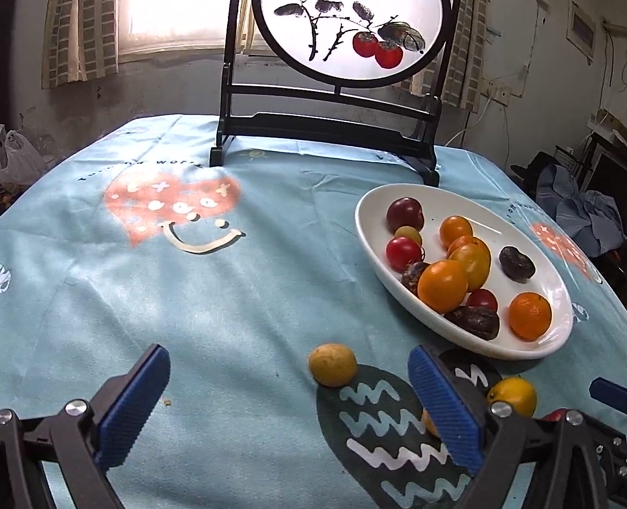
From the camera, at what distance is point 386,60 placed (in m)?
0.380

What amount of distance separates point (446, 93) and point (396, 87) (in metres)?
0.211

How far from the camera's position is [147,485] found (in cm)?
9.9

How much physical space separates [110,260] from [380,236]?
9.82 inches

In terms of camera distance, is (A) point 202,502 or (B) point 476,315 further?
(B) point 476,315

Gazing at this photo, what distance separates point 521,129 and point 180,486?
157.5cm

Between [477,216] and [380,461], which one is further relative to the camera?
[477,216]

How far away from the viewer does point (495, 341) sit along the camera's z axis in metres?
0.208

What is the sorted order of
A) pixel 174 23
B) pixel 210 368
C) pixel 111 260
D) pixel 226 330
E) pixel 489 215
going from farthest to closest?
pixel 174 23
pixel 489 215
pixel 111 260
pixel 226 330
pixel 210 368

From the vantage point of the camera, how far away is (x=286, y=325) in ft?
0.658

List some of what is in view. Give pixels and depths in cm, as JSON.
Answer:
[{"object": "yellowish fruit", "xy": [332, 365], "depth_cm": 16.1}]

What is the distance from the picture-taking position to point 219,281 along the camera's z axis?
221 millimetres

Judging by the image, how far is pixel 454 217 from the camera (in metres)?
0.290

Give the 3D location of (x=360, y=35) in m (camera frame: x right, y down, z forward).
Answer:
(0.078, -0.330, 0.361)

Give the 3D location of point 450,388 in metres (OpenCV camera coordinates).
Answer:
(0.045, 0.043, 0.083)

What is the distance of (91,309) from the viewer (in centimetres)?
17.0

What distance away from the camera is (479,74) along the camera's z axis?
802 millimetres

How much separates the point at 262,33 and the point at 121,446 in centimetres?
50.5
